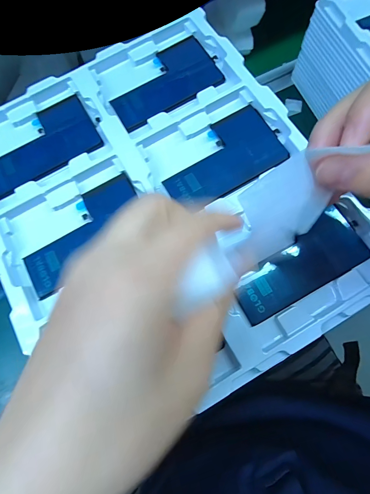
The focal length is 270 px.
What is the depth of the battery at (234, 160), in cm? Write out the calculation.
Edges: (169, 195), (274, 131)
True size ≈ 10.7 cm
Size in the image = √((274 − 169)² + (195 − 131)²) = 123 px
Depth = focal length × true size / size in the image = 270 × 10.7 / 123 = 23.5 cm
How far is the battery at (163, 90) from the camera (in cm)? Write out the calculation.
Edges: (113, 109), (210, 57)
True size ≈ 10.7 cm
Size in the image = √((210 − 113)² + (109 − 57)²) = 110 px
Depth = focal length × true size / size in the image = 270 × 10.7 / 110 = 26.3 cm
